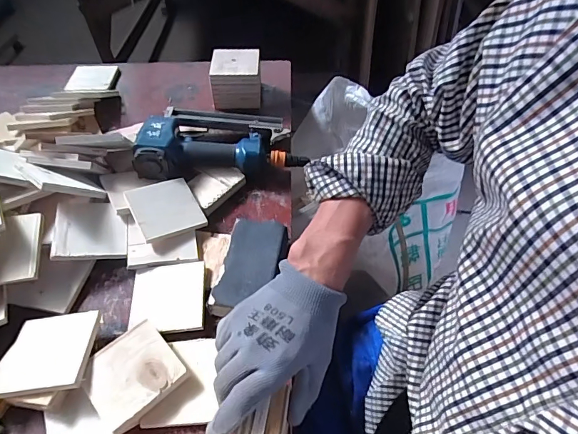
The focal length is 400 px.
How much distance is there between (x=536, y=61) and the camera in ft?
0.81

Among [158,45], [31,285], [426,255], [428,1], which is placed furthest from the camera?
[158,45]

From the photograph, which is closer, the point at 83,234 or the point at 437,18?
the point at 83,234

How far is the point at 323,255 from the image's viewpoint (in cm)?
38.0

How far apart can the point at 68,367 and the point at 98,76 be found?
1.988ft

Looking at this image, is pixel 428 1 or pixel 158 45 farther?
pixel 158 45

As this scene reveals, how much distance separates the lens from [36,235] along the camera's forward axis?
50.9cm

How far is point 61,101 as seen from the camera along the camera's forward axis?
2.294ft

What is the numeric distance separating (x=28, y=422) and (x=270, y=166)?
44.8 centimetres

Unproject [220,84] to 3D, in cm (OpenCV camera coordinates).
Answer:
(-12.6, -24.2, 73.4)

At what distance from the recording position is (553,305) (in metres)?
0.23

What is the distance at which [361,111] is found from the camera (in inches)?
32.06

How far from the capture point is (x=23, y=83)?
2.696 ft

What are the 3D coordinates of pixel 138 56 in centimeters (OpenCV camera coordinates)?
(-89.7, -95.6, 239.7)

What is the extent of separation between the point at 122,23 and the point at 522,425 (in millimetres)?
1759

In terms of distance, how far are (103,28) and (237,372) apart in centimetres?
159.1

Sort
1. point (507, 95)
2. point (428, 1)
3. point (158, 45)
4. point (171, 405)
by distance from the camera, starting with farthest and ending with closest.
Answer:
point (158, 45), point (428, 1), point (171, 405), point (507, 95)

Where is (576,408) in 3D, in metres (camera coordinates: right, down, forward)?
(0.157, 0.104, 0.219)

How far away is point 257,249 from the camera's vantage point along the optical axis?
524 mm

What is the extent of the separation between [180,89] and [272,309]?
58.9 cm

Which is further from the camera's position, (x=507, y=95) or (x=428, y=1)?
(x=428, y=1)

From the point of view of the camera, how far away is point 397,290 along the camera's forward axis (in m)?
0.81

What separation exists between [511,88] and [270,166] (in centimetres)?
42.8
